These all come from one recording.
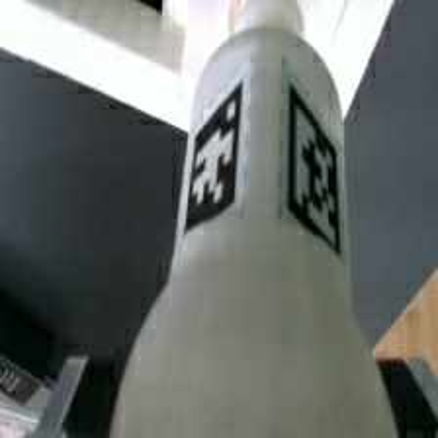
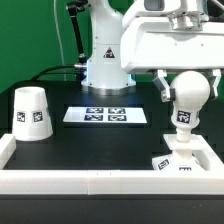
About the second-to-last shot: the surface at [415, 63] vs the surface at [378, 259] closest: The surface at [415, 63].
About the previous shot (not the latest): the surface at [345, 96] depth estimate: 6.5 inches.
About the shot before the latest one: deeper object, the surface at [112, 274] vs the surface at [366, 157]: The surface at [112, 274].
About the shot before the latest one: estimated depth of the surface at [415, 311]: 65.9 inches.
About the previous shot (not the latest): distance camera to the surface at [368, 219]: 9.9 inches.
